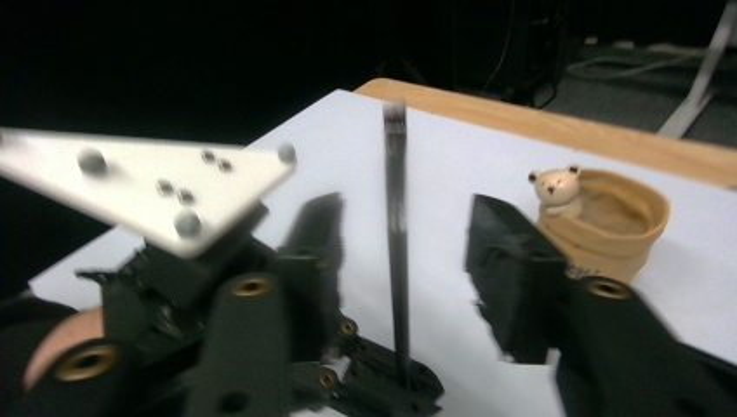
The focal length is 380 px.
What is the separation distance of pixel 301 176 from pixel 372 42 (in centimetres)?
126.5

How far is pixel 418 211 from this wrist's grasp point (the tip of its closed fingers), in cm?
29.1

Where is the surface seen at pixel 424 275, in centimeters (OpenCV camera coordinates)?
(5.1, 6.0, 33.9)

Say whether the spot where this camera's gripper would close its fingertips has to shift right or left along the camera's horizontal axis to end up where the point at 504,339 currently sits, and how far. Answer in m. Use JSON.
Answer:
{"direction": "right", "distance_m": 0.021}

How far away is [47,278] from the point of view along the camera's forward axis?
1.397ft

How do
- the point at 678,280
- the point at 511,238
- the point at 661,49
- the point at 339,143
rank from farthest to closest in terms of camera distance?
the point at 661,49
the point at 339,143
the point at 678,280
the point at 511,238

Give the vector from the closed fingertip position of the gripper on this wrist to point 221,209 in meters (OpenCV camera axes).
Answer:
(-0.053, -0.006, 0.002)

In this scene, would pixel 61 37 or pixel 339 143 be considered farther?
pixel 61 37

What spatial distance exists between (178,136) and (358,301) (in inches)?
37.86

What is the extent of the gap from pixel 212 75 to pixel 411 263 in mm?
998

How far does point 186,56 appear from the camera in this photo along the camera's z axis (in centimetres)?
102.6

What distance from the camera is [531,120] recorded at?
1.707 ft

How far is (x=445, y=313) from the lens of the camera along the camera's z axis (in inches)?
12.08

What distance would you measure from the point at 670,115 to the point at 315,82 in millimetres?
1357

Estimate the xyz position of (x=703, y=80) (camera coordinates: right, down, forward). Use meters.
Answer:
(1.183, -0.449, 1.326)

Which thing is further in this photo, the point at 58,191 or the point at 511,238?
the point at 58,191

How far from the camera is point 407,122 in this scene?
0.53 meters

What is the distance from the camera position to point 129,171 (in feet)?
0.39

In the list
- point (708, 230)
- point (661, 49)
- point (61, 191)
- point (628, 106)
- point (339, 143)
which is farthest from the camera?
point (661, 49)

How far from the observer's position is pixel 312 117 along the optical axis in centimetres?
59.6

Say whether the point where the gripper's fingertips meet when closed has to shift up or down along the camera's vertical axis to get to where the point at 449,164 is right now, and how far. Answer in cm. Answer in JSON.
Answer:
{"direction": "up", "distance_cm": 5.9}

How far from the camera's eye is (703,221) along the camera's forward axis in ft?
1.07

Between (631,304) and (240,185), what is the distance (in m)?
0.11

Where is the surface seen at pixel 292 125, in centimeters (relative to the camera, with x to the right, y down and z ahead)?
(-11.7, -12.8, 58.8)

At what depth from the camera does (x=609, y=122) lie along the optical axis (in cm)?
147.6

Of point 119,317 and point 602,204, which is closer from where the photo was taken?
point 119,317

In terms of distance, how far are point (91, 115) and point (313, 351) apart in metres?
1.07
